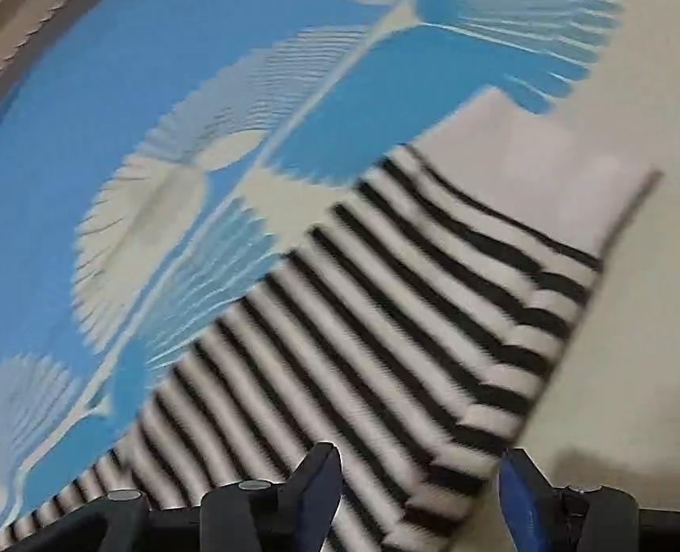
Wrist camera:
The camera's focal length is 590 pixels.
**Question:** Quick one: depth of the spot at pixel 88,382 (cm)? Number only.
**Answer:** 33.7

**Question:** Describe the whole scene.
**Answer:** A striped fabric item with a plain pale end stretches diagonally across the view. It rests on a surface with a blue and cream leaf-like or fan-like pattern on one side and plain cream on the other. Two dark gripper fingers are visible at the bottom edge.

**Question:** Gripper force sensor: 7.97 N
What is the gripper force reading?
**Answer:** The gripper force reading is 7.97 N.

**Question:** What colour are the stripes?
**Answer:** The stripes are black and white.

**Question:** The outstretched sleeve at 392,344 from the spot at pixel 181,191, distance (cm)? Number only.
**Answer:** 21.2

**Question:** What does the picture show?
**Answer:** A black-and-white striped piece of clothing, apparently a sleeve with a plain pale cuff, lies on a blue and cream patterned surface below a robot's gripper.

